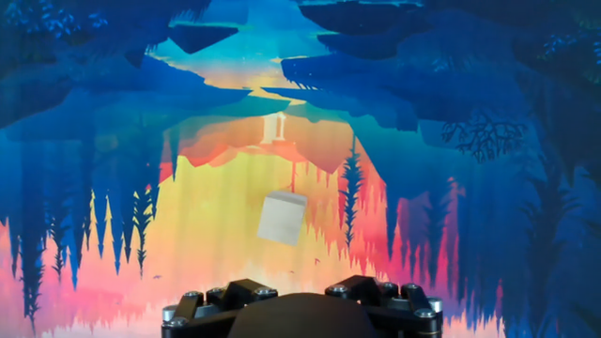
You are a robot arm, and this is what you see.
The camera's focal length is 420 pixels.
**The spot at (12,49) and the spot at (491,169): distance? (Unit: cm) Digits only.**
48.8

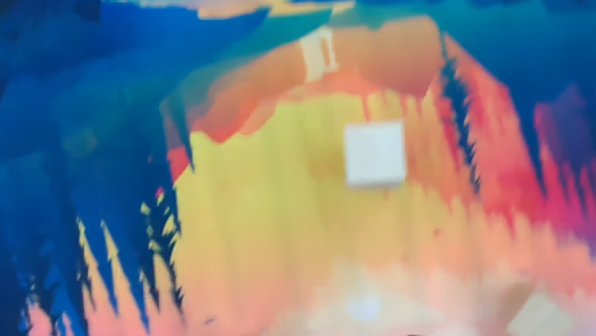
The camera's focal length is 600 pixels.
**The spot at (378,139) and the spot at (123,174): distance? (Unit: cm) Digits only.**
18.8

